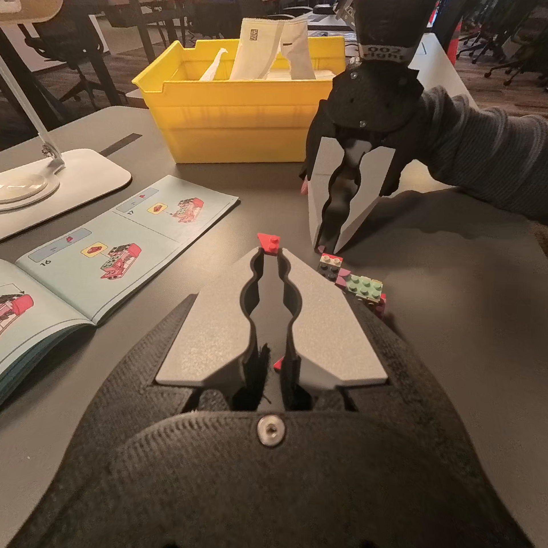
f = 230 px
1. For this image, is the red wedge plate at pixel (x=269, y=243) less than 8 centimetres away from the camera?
No.
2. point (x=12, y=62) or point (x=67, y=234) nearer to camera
point (x=67, y=234)
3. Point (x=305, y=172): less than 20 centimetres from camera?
No.
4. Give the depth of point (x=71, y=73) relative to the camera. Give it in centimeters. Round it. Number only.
308
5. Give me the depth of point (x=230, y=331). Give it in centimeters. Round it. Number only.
8
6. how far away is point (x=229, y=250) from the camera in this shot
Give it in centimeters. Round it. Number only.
24
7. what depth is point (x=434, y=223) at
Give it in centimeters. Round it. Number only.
26
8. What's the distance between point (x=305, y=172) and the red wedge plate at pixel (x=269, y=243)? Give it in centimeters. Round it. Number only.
18
